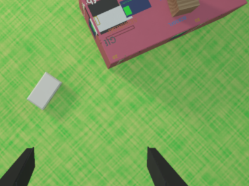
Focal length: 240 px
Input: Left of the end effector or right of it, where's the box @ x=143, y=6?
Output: right
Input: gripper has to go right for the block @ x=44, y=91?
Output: no
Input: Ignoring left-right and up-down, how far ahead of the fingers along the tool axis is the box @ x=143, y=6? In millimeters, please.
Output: about 119 millimeters
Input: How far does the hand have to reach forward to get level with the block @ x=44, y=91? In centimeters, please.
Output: about 12.8 centimeters
